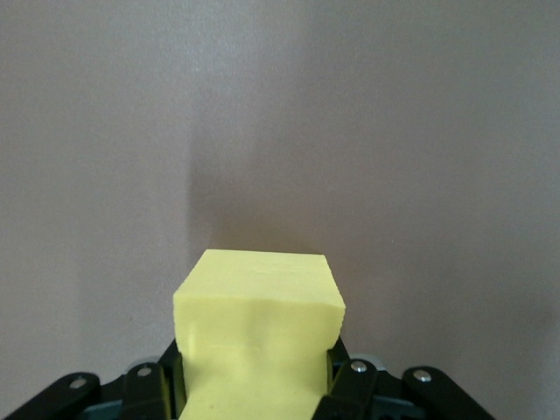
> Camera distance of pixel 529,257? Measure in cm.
18.4 centimetres.
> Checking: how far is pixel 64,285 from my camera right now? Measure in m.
0.181 metres.
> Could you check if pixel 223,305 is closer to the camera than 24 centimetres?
Yes.
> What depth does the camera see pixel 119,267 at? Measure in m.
0.181 metres.
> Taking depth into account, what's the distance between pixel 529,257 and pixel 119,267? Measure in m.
0.223 metres.
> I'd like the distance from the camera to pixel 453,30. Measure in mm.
164 millimetres.
